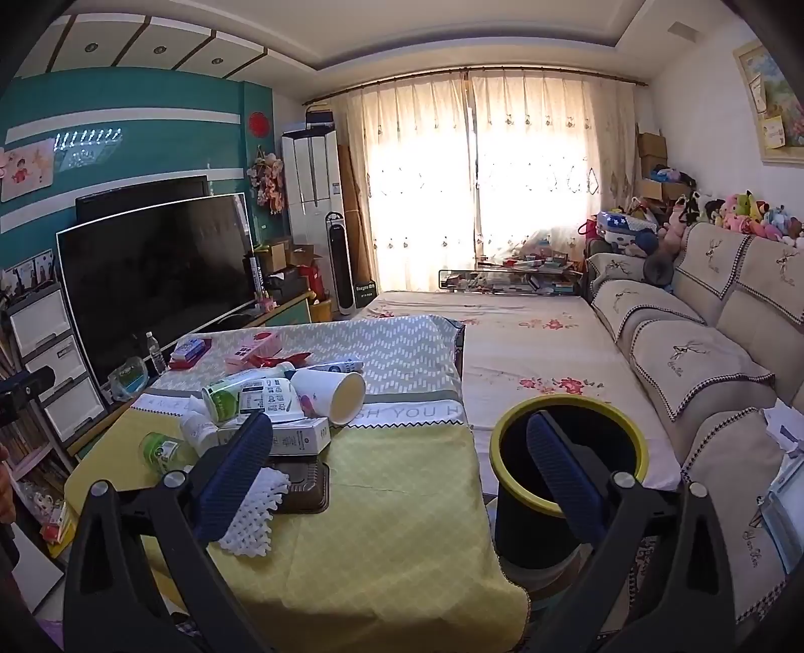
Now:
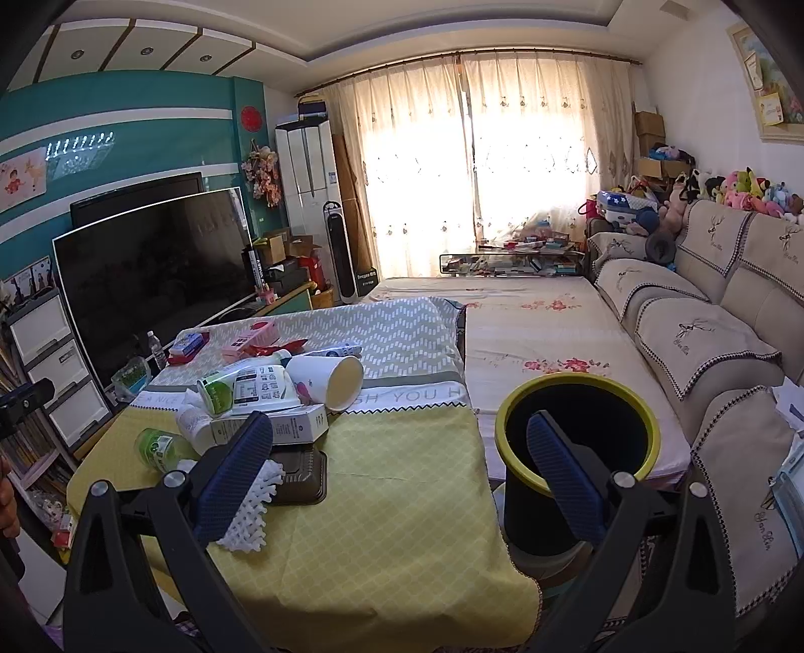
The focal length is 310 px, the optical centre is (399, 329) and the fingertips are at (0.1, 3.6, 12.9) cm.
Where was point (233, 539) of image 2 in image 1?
[239, 544]
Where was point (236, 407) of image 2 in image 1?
[242, 416]
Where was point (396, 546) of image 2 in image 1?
[397, 554]
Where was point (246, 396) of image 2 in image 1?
[253, 407]
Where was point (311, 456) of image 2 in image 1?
[315, 467]
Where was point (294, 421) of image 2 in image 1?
[300, 433]
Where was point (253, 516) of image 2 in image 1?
[259, 523]
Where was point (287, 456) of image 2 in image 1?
[292, 467]
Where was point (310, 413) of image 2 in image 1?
[315, 426]
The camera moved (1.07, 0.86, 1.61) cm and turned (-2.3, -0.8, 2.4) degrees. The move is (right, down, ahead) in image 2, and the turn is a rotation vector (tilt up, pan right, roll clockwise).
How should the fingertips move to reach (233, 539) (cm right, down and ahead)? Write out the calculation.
In image 1: (239, 544)
Lens distortion: too large to triangulate
Depth: about 18.9 cm
Right of the camera: about -14.0 cm
Down from the camera: about 17.8 cm
From the fingertips = (right, down, depth) - fingertips = (-14.0, 17.8, 18.9) - (0.1, 3.6, 12.9) = (-14.1, 14.2, 6.0) cm
Between the fingers? no
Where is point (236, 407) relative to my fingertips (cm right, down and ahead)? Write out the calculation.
In image 1: (242, 416)
Lens distortion: too large to triangulate
Depth: about 30.9 cm
Right of the camera: about -18.4 cm
Down from the camera: about 8.9 cm
From the fingertips = (right, down, depth) - fingertips = (-18.4, 8.9, 30.9) - (0.1, 3.6, 12.9) = (-18.5, 5.3, 18.0) cm
Between the fingers? no
